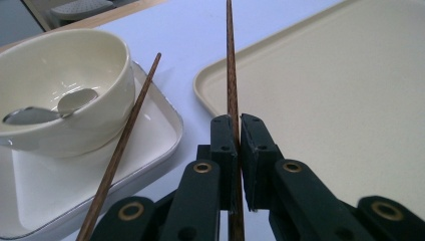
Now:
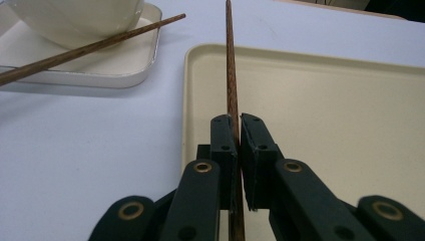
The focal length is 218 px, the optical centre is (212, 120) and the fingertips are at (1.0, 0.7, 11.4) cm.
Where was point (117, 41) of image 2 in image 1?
[135, 118]
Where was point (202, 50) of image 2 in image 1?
[205, 74]
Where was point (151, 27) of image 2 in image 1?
[147, 85]
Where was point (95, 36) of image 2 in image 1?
[117, 127]
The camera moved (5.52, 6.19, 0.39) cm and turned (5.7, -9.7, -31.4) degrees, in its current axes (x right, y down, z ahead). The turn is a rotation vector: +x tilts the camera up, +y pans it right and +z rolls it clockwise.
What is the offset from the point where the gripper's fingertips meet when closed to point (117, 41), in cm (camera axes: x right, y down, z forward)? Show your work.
Same point in image 1: (135, 118)
Lens distortion: small
Corrected for the turn = (135, 118) rotated by (-5.7, 9.7, 31.4) degrees = (179, 110)
Shift in y = 110 − 41 = 69 px
Pixels from centre = 110 − 120 = -10 px
Depth = (focal length × move down − pixels from centre × move ahead) ÷ shift = (218 × 6.19 − (-10) × 0.39) ÷ 69 = (1349.42 − (-3.9)) ÷ 69 = 1353.32 ÷ 69 = 19.6 cm
Right of the camera = (x − centre x) × depth ÷ focal length = (117 − 212) × 19.6 ÷ 218 = -8.5 cm
Down from the camera = (y − centre y) × depth ÷ focal length = (41 − 120) × 19.6 ÷ 218 = -7.1 cm
Offset = (right, down, depth) − fingertips = (-8.5, -7.1, 19.6) − (1.0, 0.7, 11.4) = (-9.5, -7.8, 8.2) cm
Between the fingers? no
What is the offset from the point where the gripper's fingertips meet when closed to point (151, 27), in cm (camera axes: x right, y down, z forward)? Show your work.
Same point in image 1: (147, 85)
Lens distortion: small
Corrected for the turn = (147, 85) rotated by (-5.7, 9.7, 31.4) degrees = (205, 89)
Shift in y = 89 − 27 = 62 px
Pixels from centre = 89 − 120 = -31 px
Depth = (focal length × move down − pixels from centre × move ahead) ÷ shift = (218 × 6.19 − (-31) × 0.39) ÷ 62 = (1349.42 − (-12.09)) ÷ 62 = 1361.51 ÷ 62 = 22.0 cm
Right of the camera = (x − centre x) × depth ÷ focal length = (151 − 212) × 22.0 ÷ 218 = -6.2 cm
Down from the camera = (y − centre y) × depth ÷ focal length = (27 − 120) × 22.0 ÷ 218 = -9.4 cm
Offset = (right, down, depth) − fingertips = (-6.2, -9.4, 22.0) − (1.0, 0.7, 11.4) = (-7.2, -10.1, 10.6) cm
Between the fingers? no
